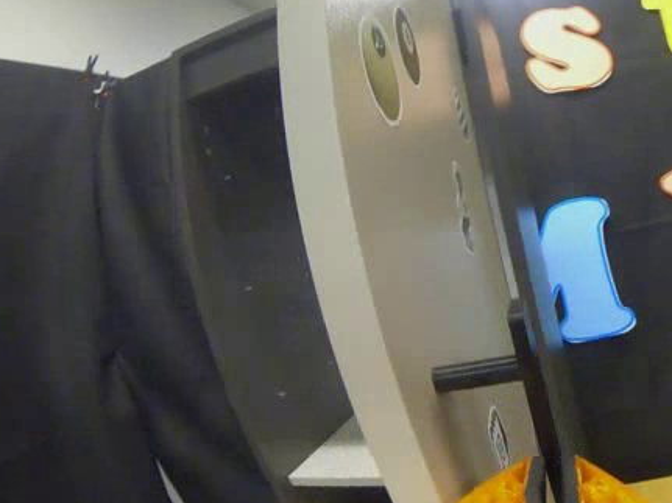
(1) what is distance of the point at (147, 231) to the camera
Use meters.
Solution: The point at (147, 231) sits about 1.044 m away.
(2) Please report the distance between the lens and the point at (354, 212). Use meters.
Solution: It's roughly 0.125 m from the lens.
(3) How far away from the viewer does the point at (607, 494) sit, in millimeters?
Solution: Roughly 97 mm from the viewpoint.
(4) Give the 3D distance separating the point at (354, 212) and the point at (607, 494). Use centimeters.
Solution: About 10.3 cm, straight-line.
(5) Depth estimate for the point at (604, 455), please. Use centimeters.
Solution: Looks like 82.3 cm.
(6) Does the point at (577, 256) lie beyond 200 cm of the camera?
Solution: no
